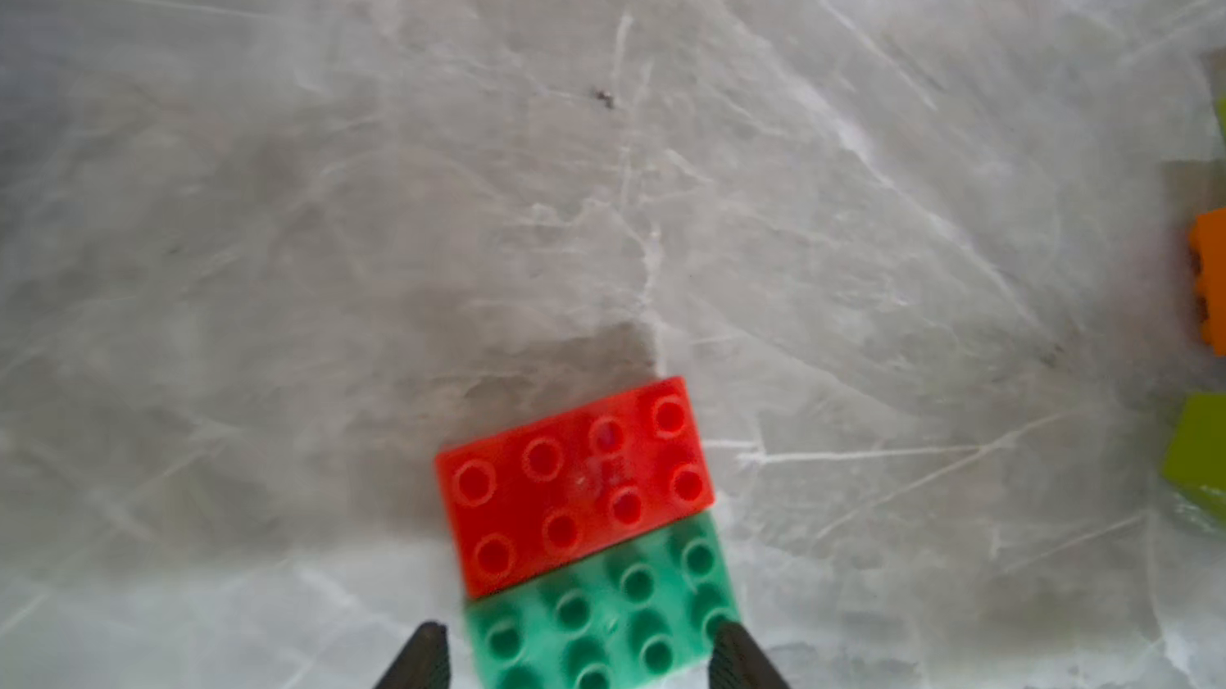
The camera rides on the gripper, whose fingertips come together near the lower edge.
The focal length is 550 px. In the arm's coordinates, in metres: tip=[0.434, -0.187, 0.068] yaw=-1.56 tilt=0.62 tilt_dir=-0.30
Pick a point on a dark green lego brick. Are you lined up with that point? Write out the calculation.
Dark green lego brick: at (590, 630)
Spot straight below the gripper: (545, 591)
Offset right in the picture ~ 0.011 m
Offset up in the picture ~ -0.009 m
Picture right, in the arm's axes = (cos(yaw), sin(yaw)) = (cos(-1.56), sin(-1.56)) = (0.011, -1.000)
Picture up, in the arm's axes = (-sin(yaw), cos(yaw)) = (1.000, 0.011)
Move = offset right * picture right + offset up * picture up = 0.011 * (0.011, -1.000) + (-0.009) * (1.000, 0.011) = (-0.009, -0.011) m
Target = tip + move = (0.434, -0.187) + (-0.009, -0.011) = (0.425, -0.198) m
Distance to move = sqrt((-0.009)**2 + (-0.011)**2) = 0.014 m
Lined up (within 0.02 m)? 0.014 < 0.02, so yes
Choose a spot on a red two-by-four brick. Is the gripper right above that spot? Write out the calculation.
Red two-by-four brick: at (551, 490)
Spot straight below the gripper: (545, 591)
Offset right in the picture ~ 0.001 m
Offset up in the picture ~ 0.023 m
Picture right, in the arm's axes = (cos(yaw), sin(yaw)) = (cos(-1.56), sin(-1.56)) = (0.011, -1.000)
Picture up, in the arm's axes = (-sin(yaw), cos(yaw)) = (1.000, 0.011)
Move = offset right * picture right + offset up * picture up = 0.001 * (0.011, -1.000) + 0.023 * (1.000, 0.011) = (0.023, -0.001) m
Target = tip + move = (0.434, -0.187) + (0.023, -0.001) = (0.457, -0.188) m
Distance to move = sqrt(0.023**2 + (-0.001)**2) = 0.023 m
Lined up (within 0.02 m)? 0.023 >= 0.02, so no
